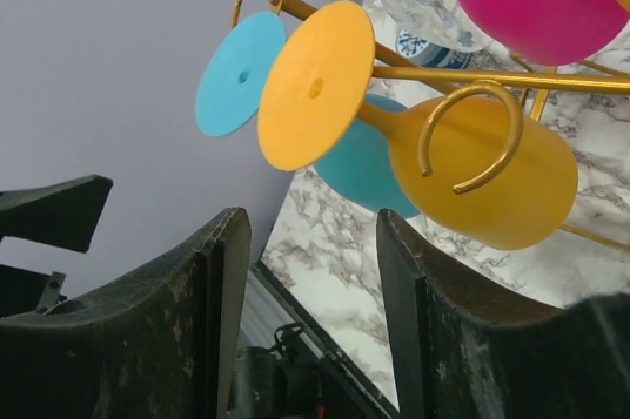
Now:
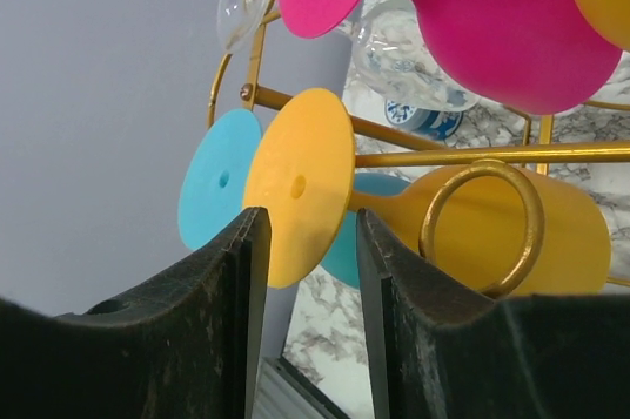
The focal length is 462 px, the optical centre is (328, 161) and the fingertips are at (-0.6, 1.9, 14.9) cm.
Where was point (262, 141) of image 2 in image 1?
[286, 44]
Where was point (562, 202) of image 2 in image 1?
[544, 145]
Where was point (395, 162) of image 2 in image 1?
[406, 75]
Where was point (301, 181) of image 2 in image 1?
[320, 84]
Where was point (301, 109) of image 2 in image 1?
[329, 18]
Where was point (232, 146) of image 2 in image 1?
[255, 46]
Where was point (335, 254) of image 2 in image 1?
[333, 162]
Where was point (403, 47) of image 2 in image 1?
out of view
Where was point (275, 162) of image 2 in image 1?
[297, 64]
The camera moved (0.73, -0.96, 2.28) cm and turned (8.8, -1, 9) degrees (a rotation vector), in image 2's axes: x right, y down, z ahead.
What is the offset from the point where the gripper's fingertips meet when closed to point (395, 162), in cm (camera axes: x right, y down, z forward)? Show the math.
Match in image 1: (406, 75)
Lens distortion: small
Corrected for the turn = (406, 75) rotated by (-8.8, 1, -9) degrees = (404, 135)
Shift in y = 135 - 162 = -27 px
Pixels from centre = 135 - 161 = -26 px
Depth = (focal length * move down - pixels from centre * move ahead) / shift = (462 * (-0.96) - (-26) * 2.28) / (-27) = (-443.52 - (-59.28)) / (-27) = -384.24 / (-27) = 14.2 cm
Right of the camera = (x - centre x) * depth / focal length = (395 - 328) * 14.2 / 462 = 2.1 cm
Down from the camera = (y - centre y) * depth / focal length = (162 - 161) * 14.2 / 462 = 0.0 cm
From the fingertips = (right, down, depth) - fingertips = (2.1, 0.0, 14.2) - (-0.6, 1.9, 14.9) = (2.7, -1.9, -0.7) cm
If I closed now, would that point be between the fingertips? maybe
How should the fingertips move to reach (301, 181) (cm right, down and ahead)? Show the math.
Match in image 1: (320, 84)
Lens distortion: small
Corrected for the turn = (320, 84) rotated by (-8.8, 1, -9) degrees = (322, 157)
Shift in y = 157 - 181 = -24 px
Pixels from centre = 157 - 161 = -4 px
Depth = (focal length * move down - pixels from centre * move ahead) / shift = (462 * (-0.96) - (-4) * 2.28) / (-24) = (-443.52 - (-9.12)) / (-24) = -434.4 / (-24) = 18.1 cm
Right of the camera = (x - centre x) * depth / focal length = (301 - 328) * 18.1 / 462 = -1.1 cm
Down from the camera = (y - centre y) * depth / focal length = (181 - 161) * 18.1 / 462 = 0.8 cm
From the fingertips = (right, down, depth) - fingertips = (-1.1, 0.8, 18.1) - (-0.6, 1.9, 14.9) = (-0.5, -1.1, 3.2) cm
If I closed now, would that point be between the fingertips? no
